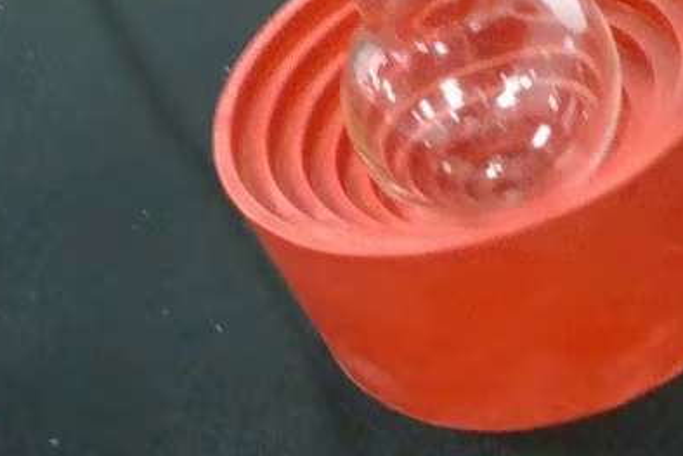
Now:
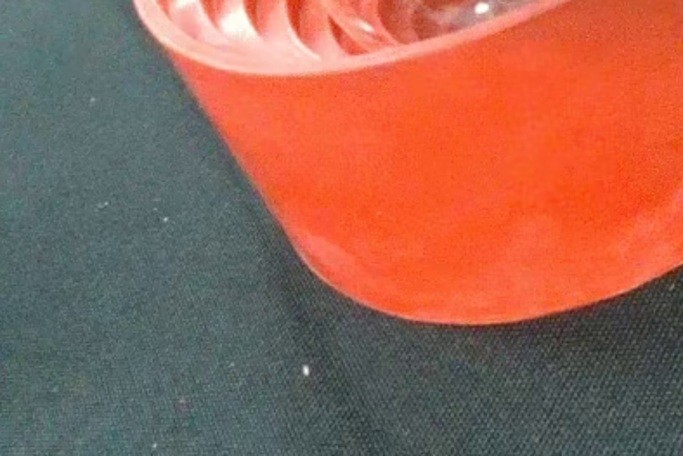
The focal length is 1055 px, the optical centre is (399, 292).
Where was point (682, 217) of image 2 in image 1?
[657, 351]
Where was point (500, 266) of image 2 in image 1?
[512, 389]
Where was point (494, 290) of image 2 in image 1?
[507, 407]
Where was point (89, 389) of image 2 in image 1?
out of view
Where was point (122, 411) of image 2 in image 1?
out of view
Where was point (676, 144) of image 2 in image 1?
[653, 299]
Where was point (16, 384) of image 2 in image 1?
out of view
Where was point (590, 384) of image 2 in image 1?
out of view
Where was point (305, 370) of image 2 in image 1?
out of view
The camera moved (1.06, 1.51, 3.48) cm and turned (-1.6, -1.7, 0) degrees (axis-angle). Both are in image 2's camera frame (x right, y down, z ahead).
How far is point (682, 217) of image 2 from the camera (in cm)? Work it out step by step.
Same point in image 1: (657, 351)
Lens distortion: small
Without the rotation = (657, 351) rotated by (1.6, 1.7, 0) degrees = (690, 322)
Parallax in y = 322 - 217 = 105 px
Pixels from centre = 322 - 292 = 30 px
Depth = (focal length × move down - pixels from centre × move ahead) / parallax = (1055 × 1.51 - 30 × 3.48) / 105 = (1593.05 - 104.4) / 105 = 1488.65 / 105 = 14.2 cm
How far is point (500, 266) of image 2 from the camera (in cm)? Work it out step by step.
Same point in image 1: (512, 389)
Lens distortion: small
Without the rotation = (512, 389) rotated by (1.6, 1.7, 0) degrees = (543, 360)
Parallax in y = 360 - 266 = 94 px
Pixels from centre = 360 - 292 = 68 px
Depth = (focal length × move down - pixels from centre × move ahead) / parallax = (1055 × 1.51 - 68 × 3.48) / 94 = (1593.05 - 236.64) / 94 = 1356.41 / 94 = 14.4 cm
